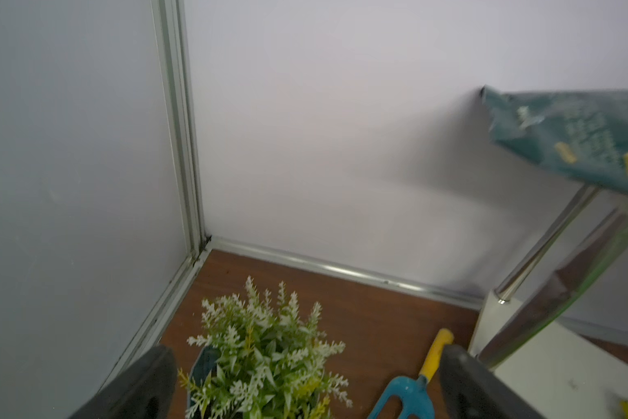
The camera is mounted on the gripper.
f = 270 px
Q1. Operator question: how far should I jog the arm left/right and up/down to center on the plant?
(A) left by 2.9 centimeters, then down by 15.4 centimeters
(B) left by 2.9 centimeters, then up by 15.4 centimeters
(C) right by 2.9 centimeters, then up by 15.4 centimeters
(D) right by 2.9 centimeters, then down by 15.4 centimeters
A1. A

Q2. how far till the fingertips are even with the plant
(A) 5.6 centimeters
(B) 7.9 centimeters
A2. B

